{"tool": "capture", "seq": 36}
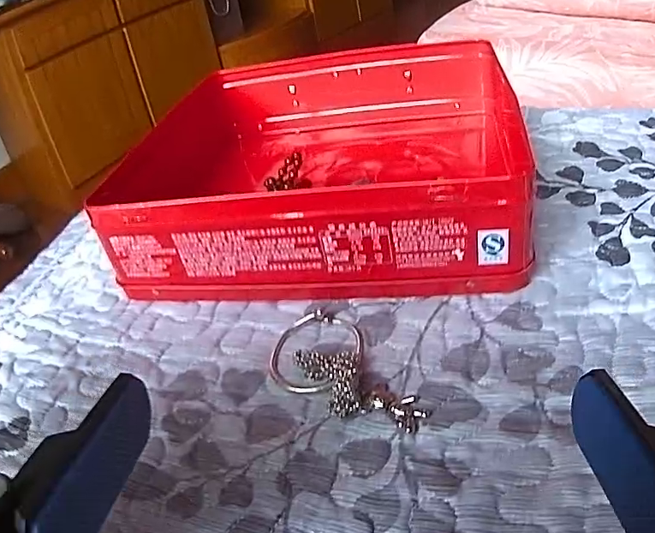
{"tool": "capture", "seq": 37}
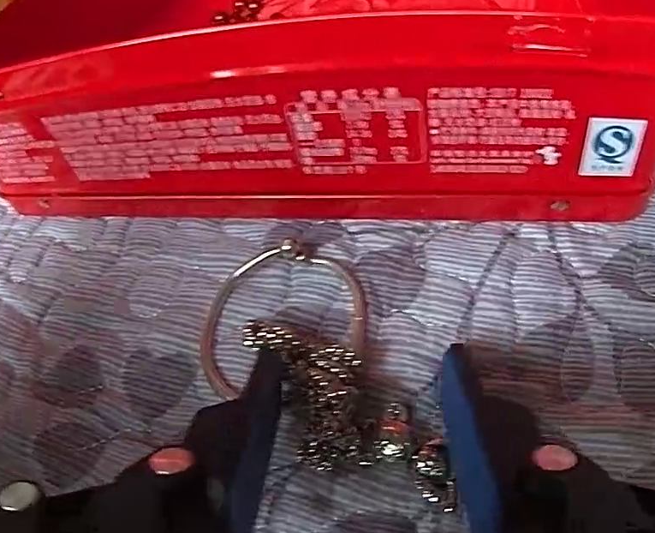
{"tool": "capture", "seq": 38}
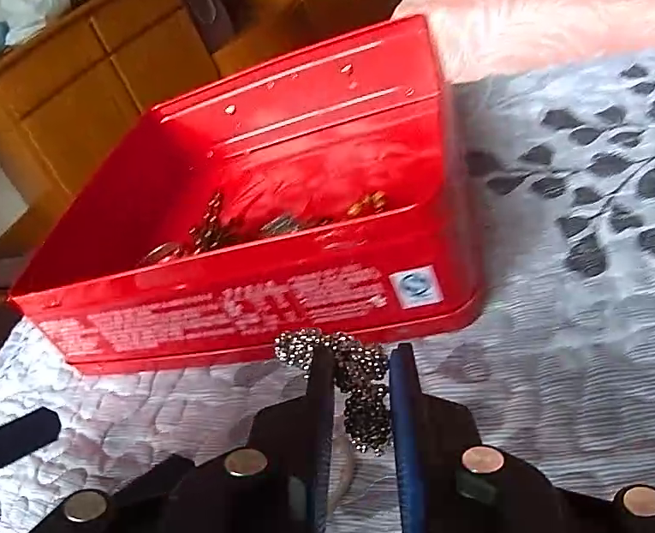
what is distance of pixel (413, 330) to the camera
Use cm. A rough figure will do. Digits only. 22
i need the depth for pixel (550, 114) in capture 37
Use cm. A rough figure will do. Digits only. 11
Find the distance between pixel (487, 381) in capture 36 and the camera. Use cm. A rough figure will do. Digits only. 22
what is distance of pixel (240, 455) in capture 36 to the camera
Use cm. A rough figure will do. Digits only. 21
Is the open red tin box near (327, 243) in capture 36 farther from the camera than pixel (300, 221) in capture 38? no
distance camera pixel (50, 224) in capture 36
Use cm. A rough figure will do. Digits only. 156
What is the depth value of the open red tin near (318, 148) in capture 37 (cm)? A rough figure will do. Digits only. 14
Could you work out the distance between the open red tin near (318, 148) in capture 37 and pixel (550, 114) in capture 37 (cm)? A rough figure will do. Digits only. 6
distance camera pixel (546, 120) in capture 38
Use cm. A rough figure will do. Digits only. 30
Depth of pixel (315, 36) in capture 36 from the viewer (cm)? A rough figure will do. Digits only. 229
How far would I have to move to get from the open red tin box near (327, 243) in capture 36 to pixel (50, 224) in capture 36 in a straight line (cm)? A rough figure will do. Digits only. 159
